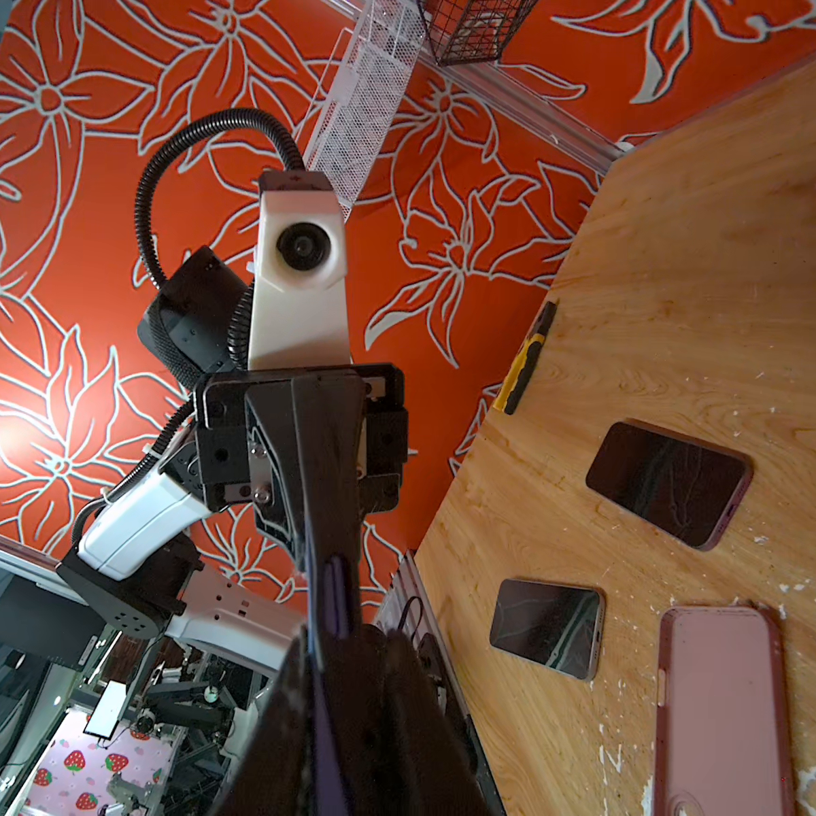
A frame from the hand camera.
Question: Would pushing the phone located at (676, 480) toward the gripper mean moving it leftward in the camera's view?
[A] yes
[B] no
Answer: A

Question: Sweeping right in the camera image, does the gripper travel away from or toward the phone?
[A] toward
[B] away from
Answer: A

